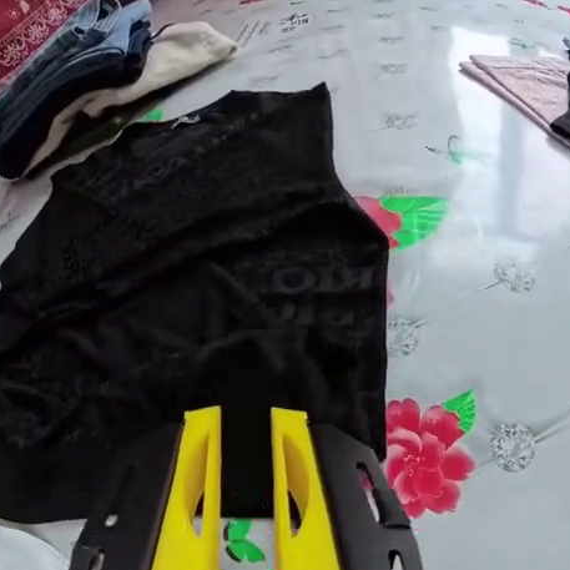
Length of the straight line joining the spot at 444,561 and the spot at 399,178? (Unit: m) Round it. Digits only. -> 0.33
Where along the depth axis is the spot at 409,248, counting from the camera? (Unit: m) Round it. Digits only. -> 0.31
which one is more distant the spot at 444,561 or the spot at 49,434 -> spot at 49,434
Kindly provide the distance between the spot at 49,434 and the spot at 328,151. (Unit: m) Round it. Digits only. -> 0.43
